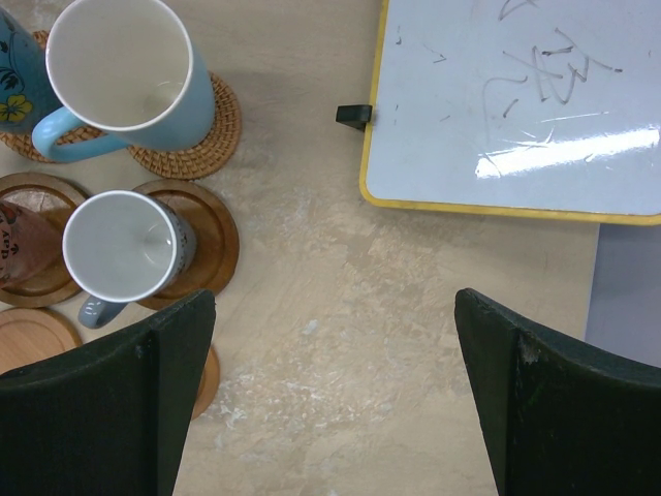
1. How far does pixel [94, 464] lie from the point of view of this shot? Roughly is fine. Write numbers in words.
eight centimetres
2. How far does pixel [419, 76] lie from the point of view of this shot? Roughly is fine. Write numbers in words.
thirty-one centimetres
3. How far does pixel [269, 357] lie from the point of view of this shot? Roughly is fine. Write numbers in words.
thirty-five centimetres
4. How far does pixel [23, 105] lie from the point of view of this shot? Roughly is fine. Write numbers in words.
twenty-six centimetres
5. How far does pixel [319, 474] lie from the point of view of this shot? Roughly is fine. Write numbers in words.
thirty-five centimetres
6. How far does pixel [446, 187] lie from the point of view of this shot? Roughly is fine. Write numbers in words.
twenty-nine centimetres
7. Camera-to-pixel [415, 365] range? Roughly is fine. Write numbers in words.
thirty-six centimetres
